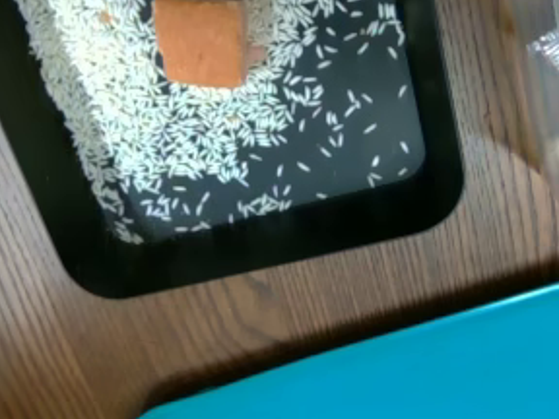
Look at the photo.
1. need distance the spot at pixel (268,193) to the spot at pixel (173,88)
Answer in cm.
Roughly 7 cm in a straight line.
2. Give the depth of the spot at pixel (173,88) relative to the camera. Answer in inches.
Maybe 12 in.
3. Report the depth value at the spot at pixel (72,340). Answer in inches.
Around 14 in.
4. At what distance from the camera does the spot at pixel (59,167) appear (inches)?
Approximately 12 in.
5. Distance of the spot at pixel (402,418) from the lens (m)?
Looks like 0.36 m.
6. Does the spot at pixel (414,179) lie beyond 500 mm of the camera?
No
